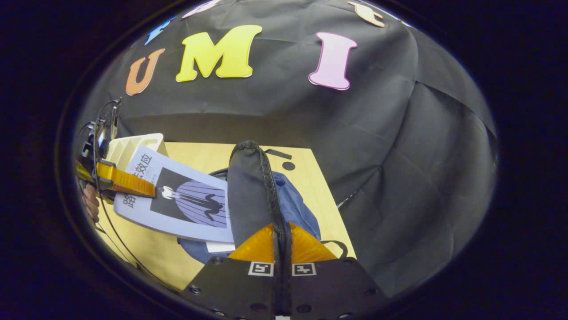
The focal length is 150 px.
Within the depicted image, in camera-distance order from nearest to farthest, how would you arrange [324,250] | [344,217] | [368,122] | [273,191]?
[324,250], [273,191], [368,122], [344,217]

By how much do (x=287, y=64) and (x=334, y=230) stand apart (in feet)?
2.240

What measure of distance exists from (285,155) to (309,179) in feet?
0.601

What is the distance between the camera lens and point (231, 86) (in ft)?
1.492

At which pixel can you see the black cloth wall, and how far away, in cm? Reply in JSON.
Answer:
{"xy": [377, 133], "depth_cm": 59.1}

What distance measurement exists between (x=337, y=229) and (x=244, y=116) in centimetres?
60.5

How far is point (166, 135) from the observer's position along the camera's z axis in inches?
22.93

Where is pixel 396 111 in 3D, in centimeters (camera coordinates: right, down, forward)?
(57.2, -35.4, 49.4)

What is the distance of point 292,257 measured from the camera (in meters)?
0.082

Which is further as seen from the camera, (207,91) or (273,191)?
(207,91)

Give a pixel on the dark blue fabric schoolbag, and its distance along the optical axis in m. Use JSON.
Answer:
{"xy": [293, 204], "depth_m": 0.419}

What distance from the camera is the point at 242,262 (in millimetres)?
70

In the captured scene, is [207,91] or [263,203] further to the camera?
[207,91]

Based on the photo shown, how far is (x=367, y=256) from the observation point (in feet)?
2.406

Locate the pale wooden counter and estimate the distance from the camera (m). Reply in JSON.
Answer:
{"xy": [310, 186], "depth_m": 0.564}

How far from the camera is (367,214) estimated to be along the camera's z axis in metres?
0.798

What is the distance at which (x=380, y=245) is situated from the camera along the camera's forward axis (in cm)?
65.5

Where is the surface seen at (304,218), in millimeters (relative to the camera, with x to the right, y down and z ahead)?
(66, 139, 390)

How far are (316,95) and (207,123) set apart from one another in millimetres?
487

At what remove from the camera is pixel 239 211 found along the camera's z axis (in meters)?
0.171
